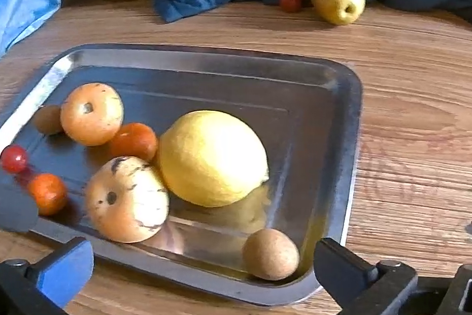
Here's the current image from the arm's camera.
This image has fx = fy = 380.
(1) In terms of depth, which comes first from the camera: the big lemon located at (211, 157) or the orange round fruit located at (92, 113)?
Solution: the big lemon
(2) Guess how far the speckled apple located at (128, 197) is from the lens. I need it in mm.
Solution: approximately 204 mm
(3) Is it the small red tomato located at (290, 0) or the metal tray located at (348, 116) that's farther from the camera?
Solution: the small red tomato
(4) I'm about to grab the speckled apple located at (128, 197). How wide is it, in mm?
Solution: approximately 48 mm
(5) Guess how far the cherry tomato located at (13, 159) is from the lens. I need it in mm.
Solution: approximately 279 mm
